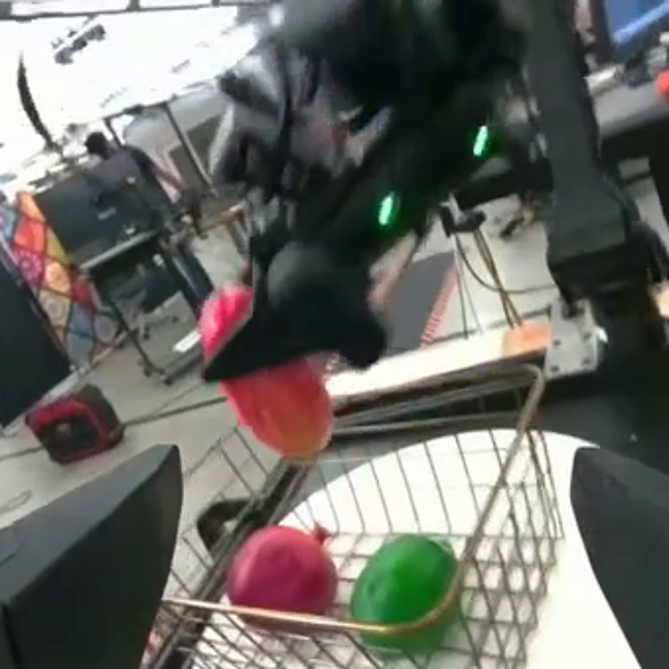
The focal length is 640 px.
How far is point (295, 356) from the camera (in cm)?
33.7
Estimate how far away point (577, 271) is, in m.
0.545
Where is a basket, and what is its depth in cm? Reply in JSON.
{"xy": [445, 476], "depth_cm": 56.6}
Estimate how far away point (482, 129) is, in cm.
31.3
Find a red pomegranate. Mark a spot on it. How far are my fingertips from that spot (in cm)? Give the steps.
Where the fingertips would meet: at (380, 473), depth ≈ 11.0 cm
Red pomegranate: at (283, 573), depth ≈ 44.6 cm
Ahead = object depth − fingertip depth = 44.6 − 11.0 = 33.6 cm
Right of the fingertips ≈ -3.7 cm
Down from the fingertips ≈ 12.9 cm
Distance = √(ahead² + right² + down²) = √(33.6² + (-3.7)² + 12.9²) = 36.2 cm
